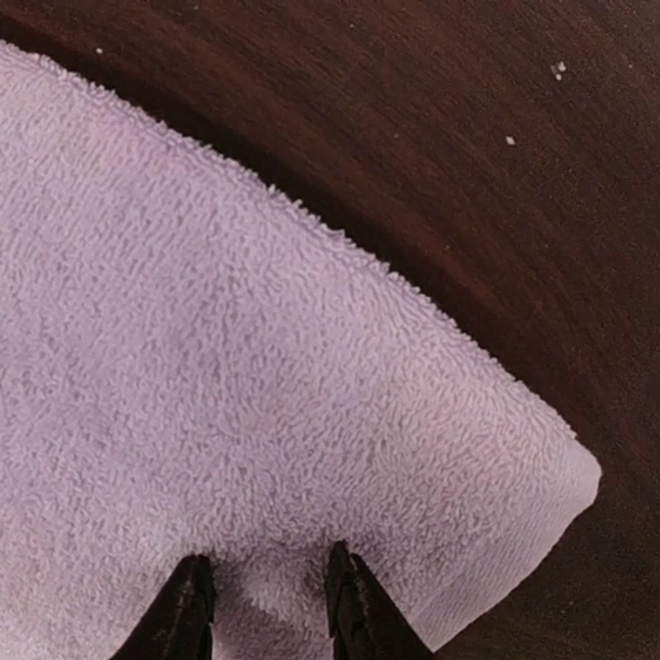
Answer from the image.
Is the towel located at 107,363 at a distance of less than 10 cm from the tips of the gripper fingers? Yes
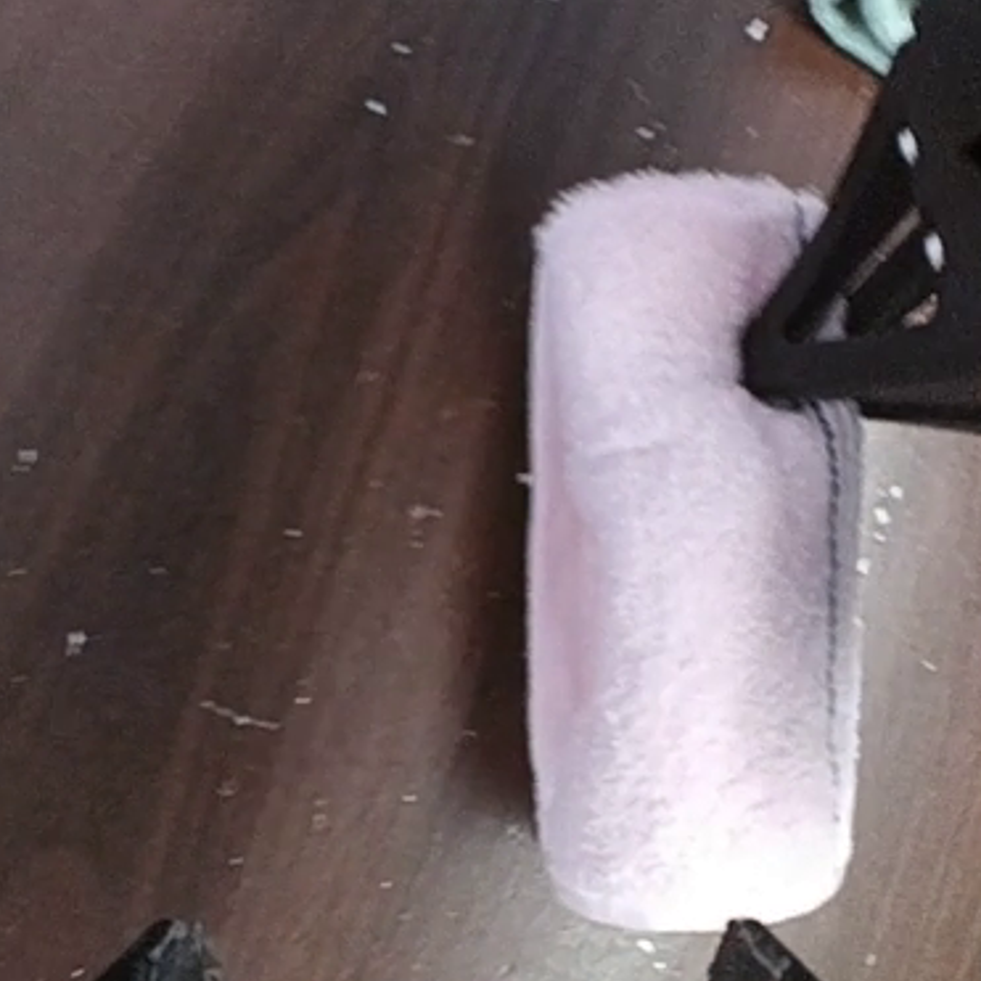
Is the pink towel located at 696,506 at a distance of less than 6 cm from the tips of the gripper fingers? No
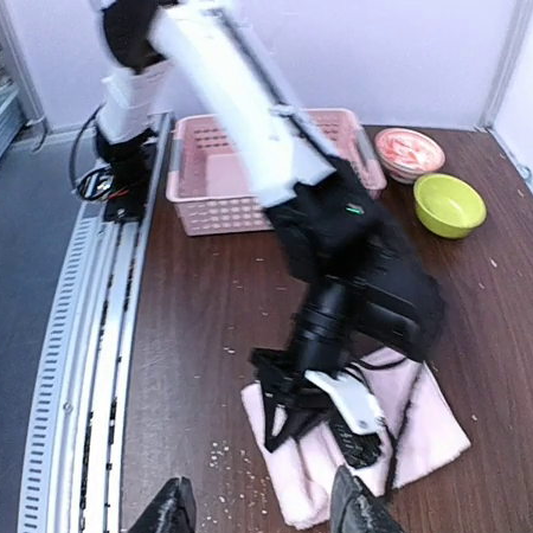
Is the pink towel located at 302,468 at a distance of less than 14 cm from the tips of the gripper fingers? No
